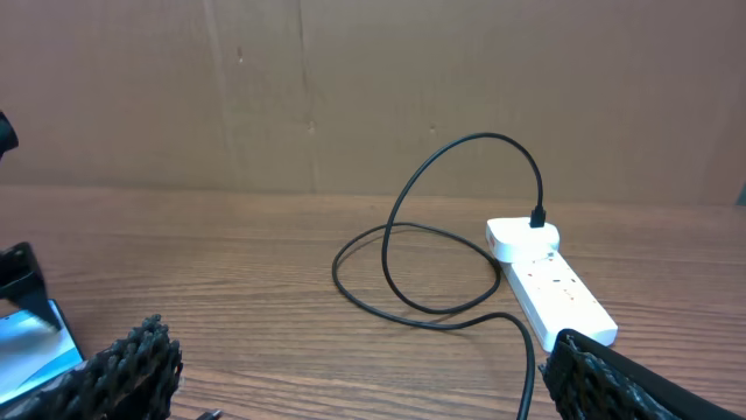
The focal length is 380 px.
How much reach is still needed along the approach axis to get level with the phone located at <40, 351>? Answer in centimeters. 17.3 centimeters
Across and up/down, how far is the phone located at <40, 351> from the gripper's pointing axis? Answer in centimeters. left 28.9 centimeters and down 17.9 centimeters
